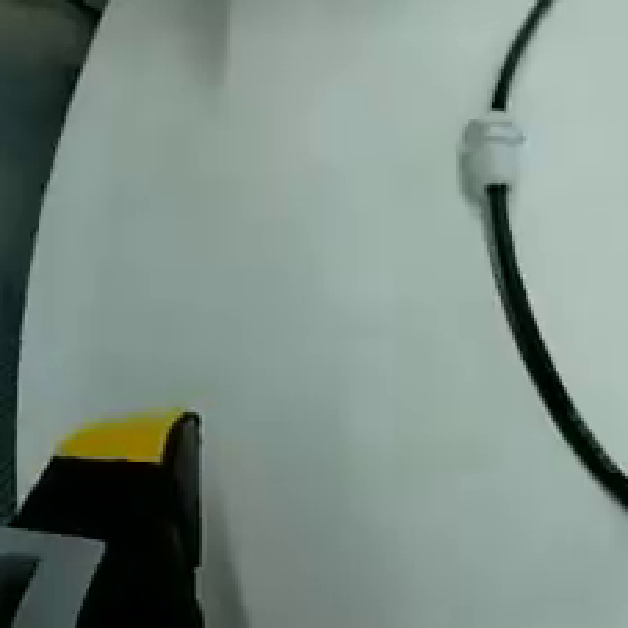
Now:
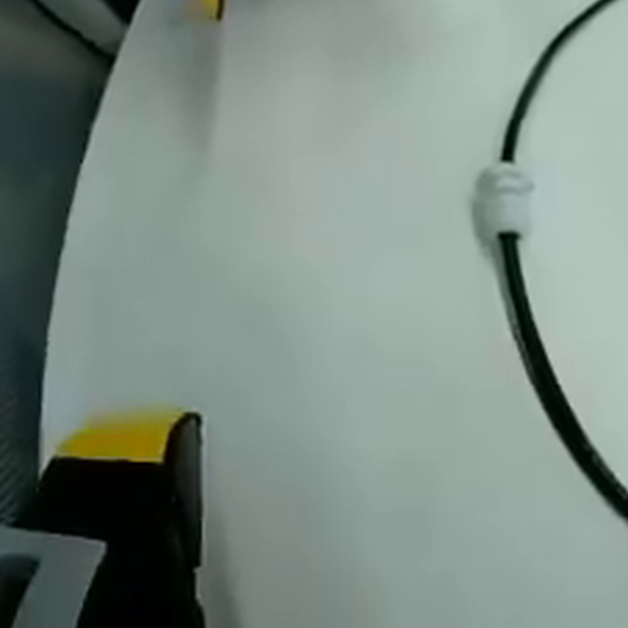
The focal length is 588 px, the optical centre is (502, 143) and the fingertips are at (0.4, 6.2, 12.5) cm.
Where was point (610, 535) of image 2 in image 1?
[598, 511]
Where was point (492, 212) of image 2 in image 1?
[481, 163]
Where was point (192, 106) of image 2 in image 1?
[189, 52]
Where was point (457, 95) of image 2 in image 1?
[453, 44]
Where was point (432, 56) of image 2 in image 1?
[429, 1]
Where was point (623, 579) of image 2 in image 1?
[616, 559]
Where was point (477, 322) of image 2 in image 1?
[464, 278]
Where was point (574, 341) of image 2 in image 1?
[563, 301]
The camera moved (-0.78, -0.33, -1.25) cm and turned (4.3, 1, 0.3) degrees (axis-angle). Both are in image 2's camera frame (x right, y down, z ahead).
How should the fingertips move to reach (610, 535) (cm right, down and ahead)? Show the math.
Same point in image 1: (598, 511)
Lens distortion: too large to triangulate
Depth by eye ~ 15.8 cm
Right of the camera ~ 3.5 cm
Down from the camera ~ 12.7 cm
Offset = (right, down, depth) - fingertips = (3.5, 12.7, 15.8) - (0.4, 6.2, 12.5) = (3.1, 6.5, 3.3) cm
Between the fingers? no
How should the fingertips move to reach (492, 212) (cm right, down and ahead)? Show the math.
Same point in image 1: (481, 163)
Lens distortion: small
Without the rotation = (481, 163) rotated by (-4.3, -1, -0.3) degrees = (471, 208)
Disparity in x = 471 - 492 = -21 px
Pixels from centre = 471 - 502 = -31 px
Depth = (focal length * move right - pixels from centre * move ahead) / disparity = (588 * (-0.78) - (-31) * (-1.25)) / (-21) = (-458.64 - 38.75) / (-21) = -497.39 / (-21) = 23.7 cm
Right of the camera = (x - centre x) * depth / focal length = (492 - 502) * 23.7 / 588 = -0.4 cm
Down from the camera = (y - centre y) * depth / focal length = (212 - 143) * 23.7 / 588 = 2.8 cm
Offset = (right, down, depth) - fingertips = (-0.4, 2.8, 23.7) - (0.4, 6.2, 12.5) = (-0.8, -3.4, 11.2) cm
Between the fingers? no
